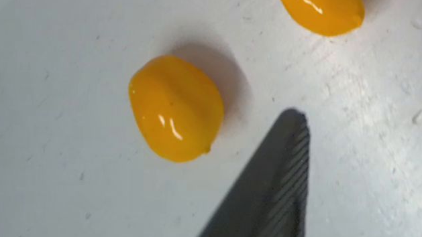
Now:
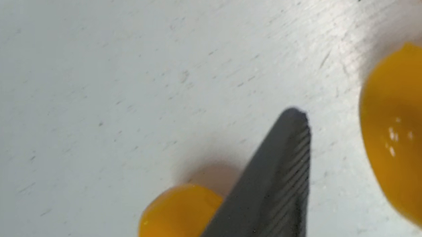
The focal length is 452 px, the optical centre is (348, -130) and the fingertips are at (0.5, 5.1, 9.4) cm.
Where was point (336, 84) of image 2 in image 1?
out of view
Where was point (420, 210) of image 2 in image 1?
[322, 28]
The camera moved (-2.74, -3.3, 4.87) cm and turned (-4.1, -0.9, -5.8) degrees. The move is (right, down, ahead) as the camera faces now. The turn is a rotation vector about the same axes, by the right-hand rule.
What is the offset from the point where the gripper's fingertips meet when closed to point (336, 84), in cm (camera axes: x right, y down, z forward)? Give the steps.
Match in image 1: out of view, so can't triangulate
Depth by eye: about 11.4 cm
Right of the camera: about -0.3 cm
Down from the camera: about 5.0 cm
Offset = (right, down, depth) - fingertips = (-0.3, 5.0, 11.4) - (0.5, 5.1, 9.4) = (-0.8, -0.1, 2.0) cm
Between the fingers? no
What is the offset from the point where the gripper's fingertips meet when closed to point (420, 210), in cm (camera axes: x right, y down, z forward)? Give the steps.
Match in image 1: (322, 28)
Lens distortion: small
With the camera's turn undone = (322, 28) rotated by (4.1, 0.9, 5.8) degrees = (316, -11)
Parallax in y = -11 - 210 = -221 px
Pixels from centre = -11 - (-130) = 119 px
Depth = (focal length * move down - pixels from centre * move ahead) / parallax = (452 * (-3.3) - 119 * 4.87) / (-221) = (-1491.6 - 579.53) / (-221) = -2071.13 / (-221) = 9.4 cm
Right of the camera: about 1.5 cm
Down from the camera: about 6.6 cm
Offset = (right, down, depth) - fingertips = (1.5, 6.6, 9.4) - (0.5, 5.1, 9.4) = (1.0, 1.5, 0.0) cm
Between the fingers? maybe
